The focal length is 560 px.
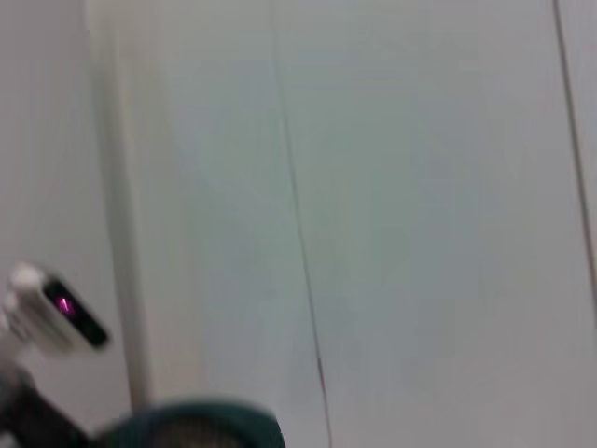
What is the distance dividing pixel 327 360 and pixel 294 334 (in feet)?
0.234

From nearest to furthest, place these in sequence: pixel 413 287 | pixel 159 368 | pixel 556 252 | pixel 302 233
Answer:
pixel 556 252 → pixel 413 287 → pixel 302 233 → pixel 159 368

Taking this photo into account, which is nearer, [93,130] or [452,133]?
[452,133]

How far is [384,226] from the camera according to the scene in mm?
589

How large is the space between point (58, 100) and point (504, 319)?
115.6 centimetres

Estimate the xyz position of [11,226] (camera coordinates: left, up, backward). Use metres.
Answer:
(0.658, -0.002, -1.282)

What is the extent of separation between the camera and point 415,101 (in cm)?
54.6

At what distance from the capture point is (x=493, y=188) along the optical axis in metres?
0.483

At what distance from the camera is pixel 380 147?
0.587 m

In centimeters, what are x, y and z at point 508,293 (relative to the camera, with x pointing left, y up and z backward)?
(-17.2, -5.7, -47.9)

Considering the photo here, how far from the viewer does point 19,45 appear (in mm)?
1266

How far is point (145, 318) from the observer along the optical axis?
1186mm

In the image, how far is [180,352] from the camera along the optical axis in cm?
104.8

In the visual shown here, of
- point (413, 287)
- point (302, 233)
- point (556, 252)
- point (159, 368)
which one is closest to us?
point (556, 252)

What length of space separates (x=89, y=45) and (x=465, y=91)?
3.598 feet

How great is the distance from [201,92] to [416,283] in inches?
20.32

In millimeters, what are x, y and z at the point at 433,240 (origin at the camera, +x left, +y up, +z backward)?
(-122, -14, -539)

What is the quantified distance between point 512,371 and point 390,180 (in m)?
0.214

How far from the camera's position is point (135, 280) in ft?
4.008

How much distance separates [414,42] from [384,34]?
1.72 inches

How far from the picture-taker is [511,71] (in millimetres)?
463

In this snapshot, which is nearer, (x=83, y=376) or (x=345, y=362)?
(x=345, y=362)

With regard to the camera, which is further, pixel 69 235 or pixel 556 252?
pixel 69 235
